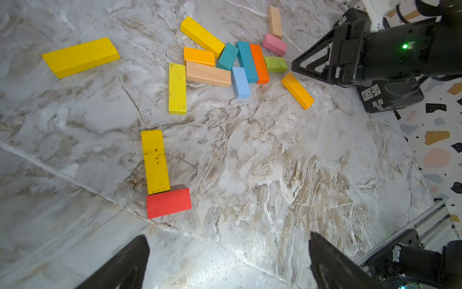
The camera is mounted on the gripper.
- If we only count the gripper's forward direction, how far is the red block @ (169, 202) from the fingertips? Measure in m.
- approximately 0.114 m
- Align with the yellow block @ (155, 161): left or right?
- left
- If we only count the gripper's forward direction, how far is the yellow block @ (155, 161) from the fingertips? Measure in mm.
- approximately 146 mm
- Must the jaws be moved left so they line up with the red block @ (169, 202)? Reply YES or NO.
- YES
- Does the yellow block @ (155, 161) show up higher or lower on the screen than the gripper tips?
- higher
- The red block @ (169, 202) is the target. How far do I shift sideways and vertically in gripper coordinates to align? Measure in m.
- left 0.084 m and down 0.079 m
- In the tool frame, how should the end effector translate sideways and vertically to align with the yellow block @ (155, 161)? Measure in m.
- left 0.108 m and down 0.034 m
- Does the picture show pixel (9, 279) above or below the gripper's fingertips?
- below
